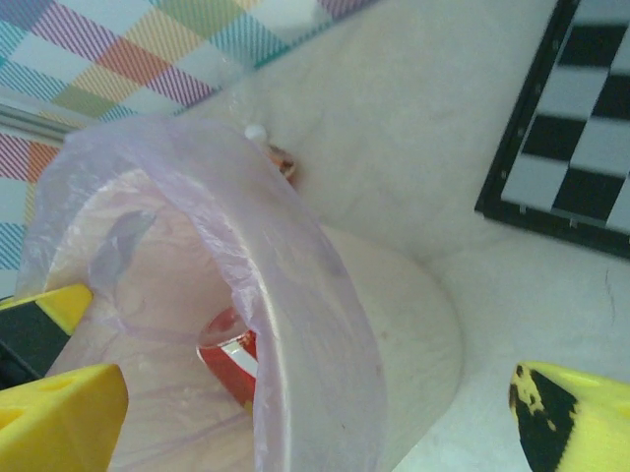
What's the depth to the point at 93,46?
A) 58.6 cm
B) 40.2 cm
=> A
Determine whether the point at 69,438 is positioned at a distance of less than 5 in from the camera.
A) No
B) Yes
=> B
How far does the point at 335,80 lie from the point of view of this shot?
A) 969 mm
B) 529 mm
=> B
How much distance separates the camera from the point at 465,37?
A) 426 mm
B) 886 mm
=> A
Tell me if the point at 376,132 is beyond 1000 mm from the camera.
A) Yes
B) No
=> B
